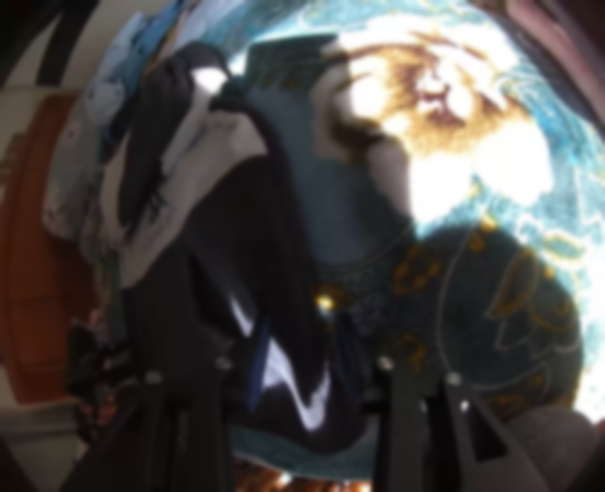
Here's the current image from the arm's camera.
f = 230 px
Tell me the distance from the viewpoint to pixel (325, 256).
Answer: 13.9 centimeters
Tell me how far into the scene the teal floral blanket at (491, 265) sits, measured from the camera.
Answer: 8.8 centimeters
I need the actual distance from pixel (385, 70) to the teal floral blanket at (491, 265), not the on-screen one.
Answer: 13.3 centimeters
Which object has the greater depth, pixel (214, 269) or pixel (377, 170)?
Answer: pixel (214, 269)
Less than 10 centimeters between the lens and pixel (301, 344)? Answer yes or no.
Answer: no
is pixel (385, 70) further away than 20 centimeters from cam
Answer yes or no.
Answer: no
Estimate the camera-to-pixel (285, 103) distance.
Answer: 15.1 centimeters
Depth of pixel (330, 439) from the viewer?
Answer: 12.7 centimeters
